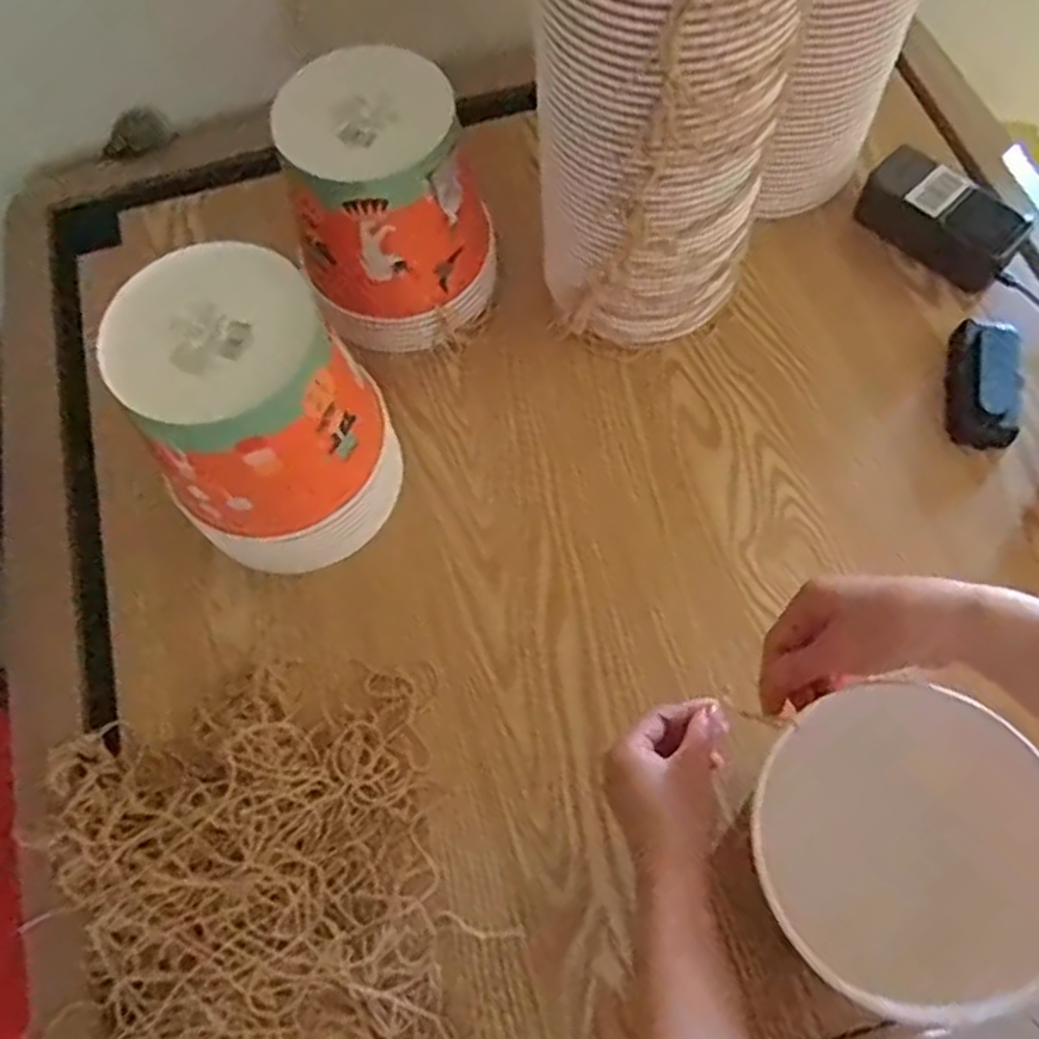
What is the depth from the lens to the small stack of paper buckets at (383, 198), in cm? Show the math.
Opposite edges: (340, 48), (428, 350)
Real size across the view: about 24.7 cm
Size in the image = sqrt((428 - 340)^2 + (350 - 48)^2) = 315 px
Focal length: about 860 px
Distance = focal length * real size / size in the image = 860 * 24.7 / 315 = 67.4 cm
